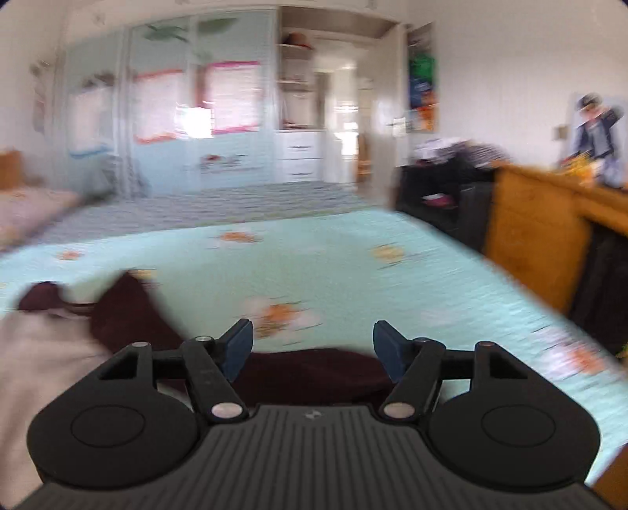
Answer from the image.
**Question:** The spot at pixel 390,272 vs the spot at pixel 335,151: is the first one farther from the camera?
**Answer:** No.

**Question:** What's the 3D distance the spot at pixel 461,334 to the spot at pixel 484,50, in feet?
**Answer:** 8.3

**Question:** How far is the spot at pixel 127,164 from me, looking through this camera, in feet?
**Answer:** 6.5

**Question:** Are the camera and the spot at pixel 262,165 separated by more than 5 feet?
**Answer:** Yes.

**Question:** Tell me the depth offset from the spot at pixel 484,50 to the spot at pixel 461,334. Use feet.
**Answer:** -4.2

